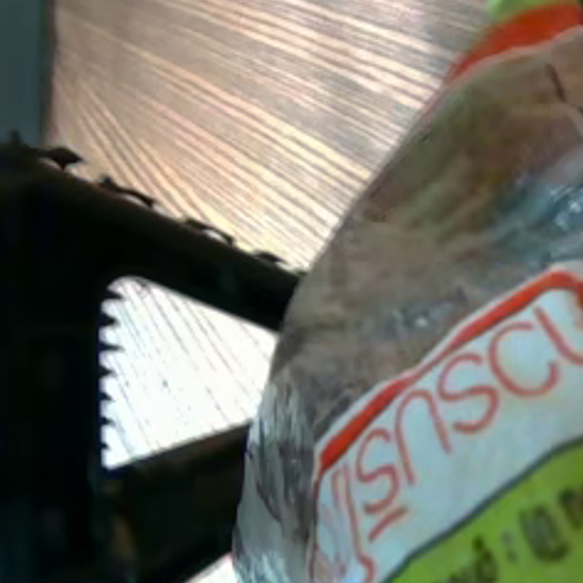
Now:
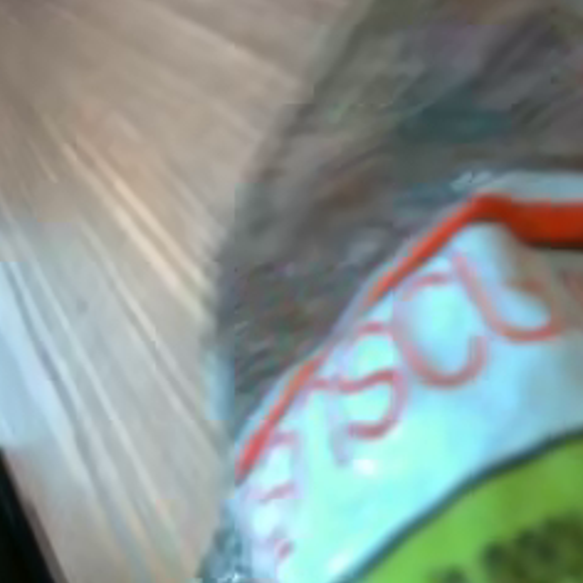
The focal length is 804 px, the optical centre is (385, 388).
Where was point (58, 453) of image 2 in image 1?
hidden
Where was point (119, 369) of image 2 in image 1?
hidden
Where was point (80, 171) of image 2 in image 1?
hidden
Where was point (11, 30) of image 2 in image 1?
[95, 112]
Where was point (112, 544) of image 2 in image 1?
out of view
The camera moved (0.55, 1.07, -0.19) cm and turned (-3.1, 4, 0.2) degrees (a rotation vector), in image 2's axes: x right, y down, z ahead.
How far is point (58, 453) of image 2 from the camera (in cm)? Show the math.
In image 1: hidden, so can't triangulate
Depth ≈ 33.5 cm
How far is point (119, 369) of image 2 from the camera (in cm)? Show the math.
In image 1: hidden, so can't triangulate
Depth ≈ 25.4 cm
